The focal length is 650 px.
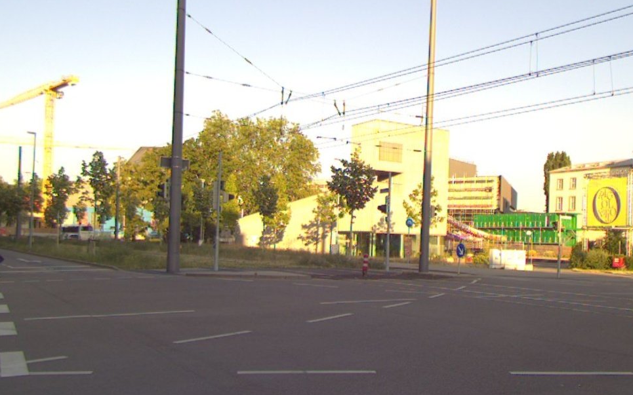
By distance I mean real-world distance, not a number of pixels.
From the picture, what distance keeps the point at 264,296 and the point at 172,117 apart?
1194 cm

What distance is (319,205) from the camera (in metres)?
73.7

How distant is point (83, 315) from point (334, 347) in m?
4.94

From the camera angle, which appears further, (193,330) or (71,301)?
(71,301)

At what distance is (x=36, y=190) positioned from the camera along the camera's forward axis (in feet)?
182

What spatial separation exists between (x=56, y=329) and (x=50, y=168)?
40613 mm

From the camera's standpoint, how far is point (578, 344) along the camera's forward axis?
28.9ft

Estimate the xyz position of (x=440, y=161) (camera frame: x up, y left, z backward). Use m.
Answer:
(3.68, -13.27, -68.93)

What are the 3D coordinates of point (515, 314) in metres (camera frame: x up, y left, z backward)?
(-2.16, -3.82, -12.17)

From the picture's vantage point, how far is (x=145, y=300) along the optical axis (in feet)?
43.9

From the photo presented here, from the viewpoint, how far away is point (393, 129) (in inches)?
2596

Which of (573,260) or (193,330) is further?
(573,260)

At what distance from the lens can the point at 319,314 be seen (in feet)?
38.0

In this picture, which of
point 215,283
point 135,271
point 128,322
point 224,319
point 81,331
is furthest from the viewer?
point 135,271

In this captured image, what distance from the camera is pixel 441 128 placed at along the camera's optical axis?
227ft

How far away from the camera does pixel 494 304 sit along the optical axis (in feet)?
46.1

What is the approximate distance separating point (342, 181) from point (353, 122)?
111 ft

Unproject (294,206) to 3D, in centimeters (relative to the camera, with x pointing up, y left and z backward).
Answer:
(-109, 262, -7887)

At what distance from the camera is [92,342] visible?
8.29 m

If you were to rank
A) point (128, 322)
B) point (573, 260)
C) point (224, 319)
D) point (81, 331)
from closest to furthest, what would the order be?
point (81, 331) → point (128, 322) → point (224, 319) → point (573, 260)

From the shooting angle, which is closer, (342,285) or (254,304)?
(254,304)

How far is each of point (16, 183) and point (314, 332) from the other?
201 feet

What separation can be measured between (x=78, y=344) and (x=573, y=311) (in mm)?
9707
